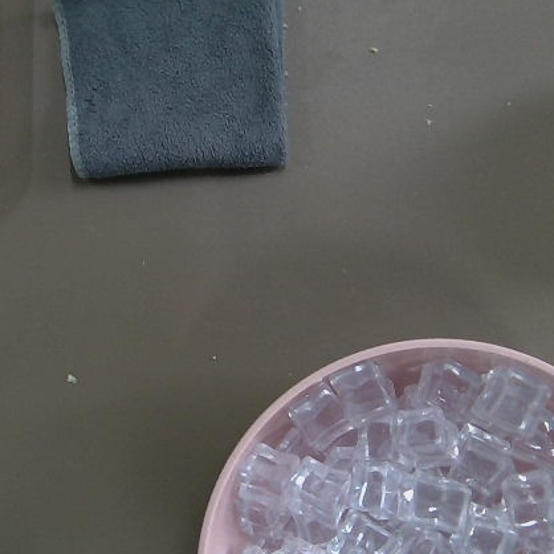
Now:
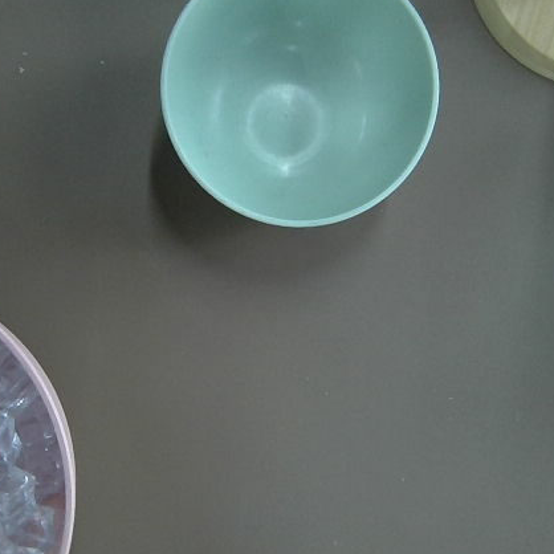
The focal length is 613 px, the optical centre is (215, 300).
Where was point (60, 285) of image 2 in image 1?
[494, 331]
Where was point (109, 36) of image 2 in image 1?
[512, 76]
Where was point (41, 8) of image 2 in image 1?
[440, 58]
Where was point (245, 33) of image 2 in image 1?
out of view
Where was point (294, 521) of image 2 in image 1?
out of view
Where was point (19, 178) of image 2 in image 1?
[439, 228]
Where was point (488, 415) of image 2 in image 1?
out of view
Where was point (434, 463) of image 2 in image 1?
out of view
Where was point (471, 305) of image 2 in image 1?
out of view
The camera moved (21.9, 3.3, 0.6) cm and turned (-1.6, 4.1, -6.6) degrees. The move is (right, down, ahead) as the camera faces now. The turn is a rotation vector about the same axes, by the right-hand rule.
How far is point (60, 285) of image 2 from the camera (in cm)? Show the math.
Same point in image 1: (494, 331)
Lens distortion: small
With the camera's turn undone = (494, 331) rotated by (1.6, -4.1, 6.6) degrees = (438, 342)
Parallax in x = 438 - 60 = 378 px
Pixels from centre = 438 - 215 = 223 px
Depth = (focal length * move right - pixels from centre * move ahead) / parallax = (613 * 21.9 - 223 * 0.6) / 378 = (13424.7 - 133.8) / 378 = 13290.9 / 378 = 35.2 cm
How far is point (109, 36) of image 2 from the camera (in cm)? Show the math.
Same point in image 1: (512, 76)
Lens distortion: small
With the camera's turn undone = (512, 76) rotated by (1.6, -4.1, 6.6) degrees = (486, 97)
Parallax in x = 486 - 109 = 377 px
Pixels from centre = 486 - 215 = 271 px
Depth = (focal length * move right - pixels from centre * move ahead) / parallax = (613 * 21.9 - 271 * 0.6) / 377 = (13424.7 - 162.6) / 377 = 13262.1 / 377 = 35.2 cm
